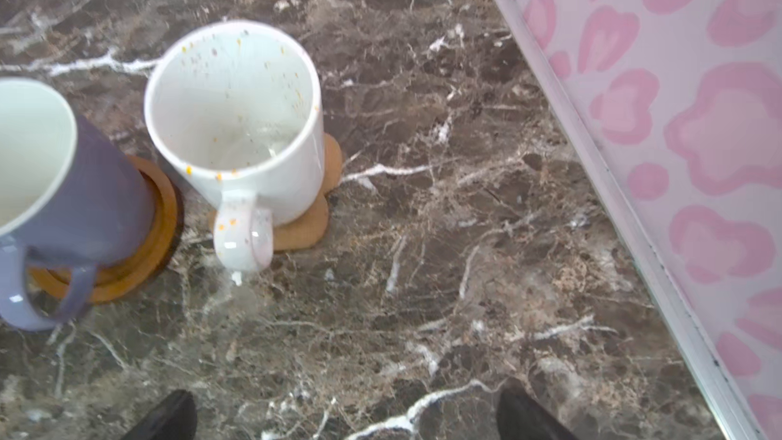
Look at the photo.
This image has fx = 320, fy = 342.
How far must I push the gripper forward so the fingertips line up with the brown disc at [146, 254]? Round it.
14 cm

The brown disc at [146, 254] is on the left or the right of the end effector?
Left

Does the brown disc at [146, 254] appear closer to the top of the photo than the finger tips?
Yes

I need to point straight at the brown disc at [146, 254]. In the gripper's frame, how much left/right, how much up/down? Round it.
Left: 14 cm; down: 4 cm

